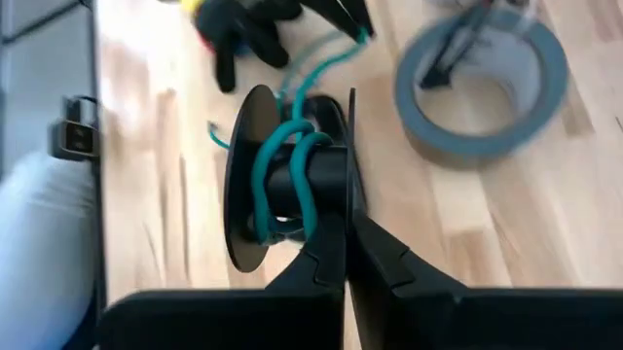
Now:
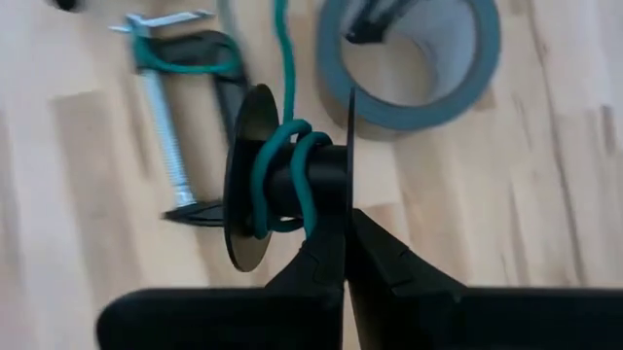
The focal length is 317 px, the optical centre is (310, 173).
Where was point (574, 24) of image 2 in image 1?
out of view
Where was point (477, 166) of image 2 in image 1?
[576, 189]
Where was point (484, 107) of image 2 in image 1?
[577, 131]
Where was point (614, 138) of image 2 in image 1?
out of view
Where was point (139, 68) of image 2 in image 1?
hidden
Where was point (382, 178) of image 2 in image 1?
[470, 204]
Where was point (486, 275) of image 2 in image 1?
hidden
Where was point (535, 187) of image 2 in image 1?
out of view
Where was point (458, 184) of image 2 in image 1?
[556, 208]
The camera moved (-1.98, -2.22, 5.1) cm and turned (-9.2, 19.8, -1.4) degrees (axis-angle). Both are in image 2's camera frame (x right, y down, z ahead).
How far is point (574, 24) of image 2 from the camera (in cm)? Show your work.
Match in image 1: out of view, so can't triangulate
Depth ≈ 25.2 cm
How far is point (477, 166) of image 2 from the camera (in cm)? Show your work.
Match in image 1: (576, 189)
Lens distortion: small
Without the rotation = (576, 189) rotated by (9.2, -19.8, 1.4) degrees = (427, 143)
Disparity in x = 427 - 477 = -50 px
Pixels from centre = 427 - 310 = 117 px
Depth = (focal length * move right - pixels from centre * move ahead) / disparity = (317 * (-1.98) - 117 * 5.1) / (-50) = (-627.66 - 596.7) / (-50) = -1224.36 / (-50) = 24.5 cm
